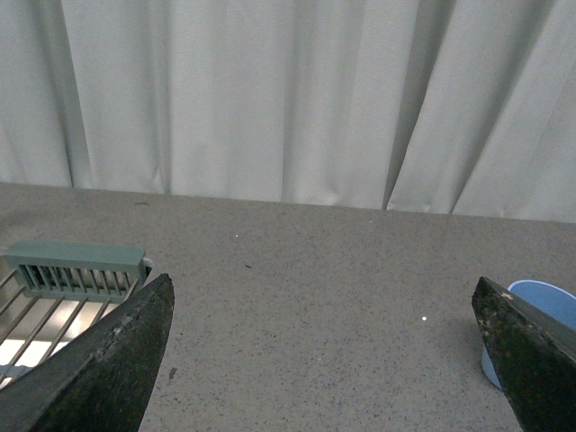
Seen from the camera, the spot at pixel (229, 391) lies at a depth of 14.0 inches.
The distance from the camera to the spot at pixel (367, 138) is 23.1 inches.
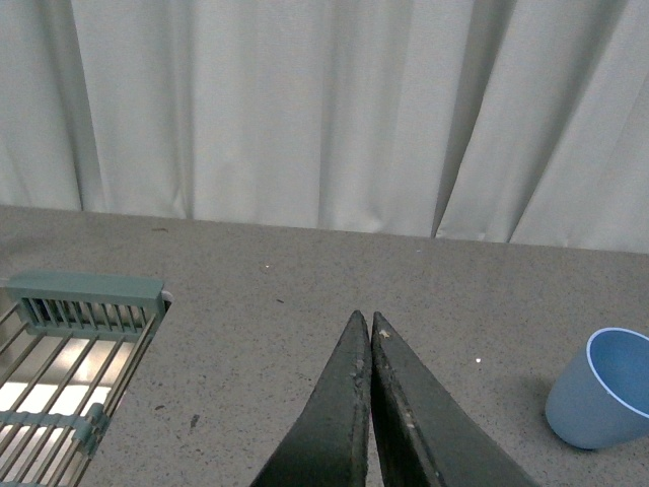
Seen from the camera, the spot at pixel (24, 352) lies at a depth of 17.5 inches.
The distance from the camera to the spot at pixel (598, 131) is 21.6 inches.
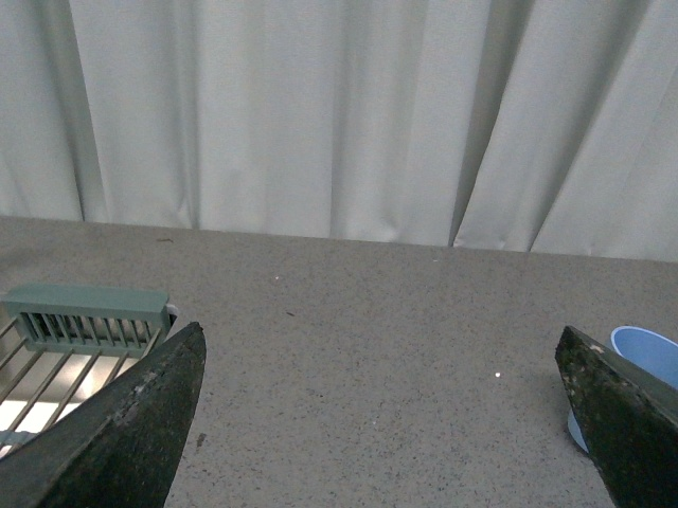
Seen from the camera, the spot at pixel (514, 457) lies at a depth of 14.8 inches.
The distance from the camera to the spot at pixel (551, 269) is 25.0 inches.
